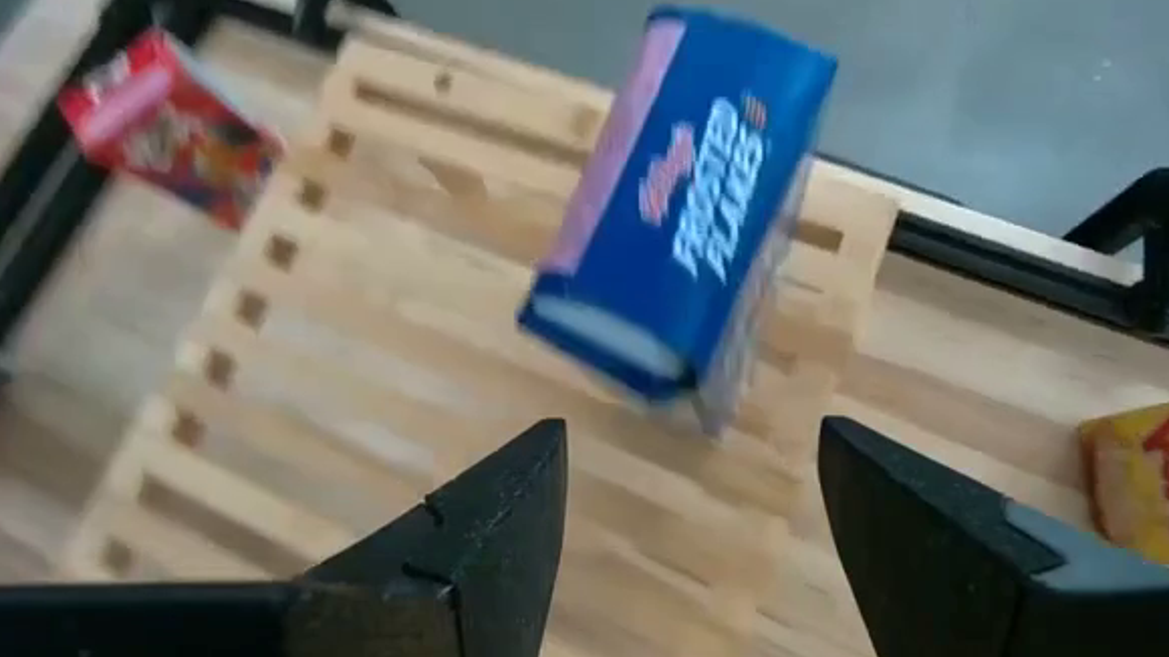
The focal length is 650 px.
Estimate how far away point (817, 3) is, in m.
1.43
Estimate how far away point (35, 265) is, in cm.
48.9
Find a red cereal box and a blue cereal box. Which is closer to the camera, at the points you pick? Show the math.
Red cereal box: at (164, 129), depth ≈ 38.7 cm
Blue cereal box: at (656, 273), depth ≈ 11.2 cm
Depths: 11.2 < 38.7
Closer: blue cereal box
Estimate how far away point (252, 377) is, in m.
0.26
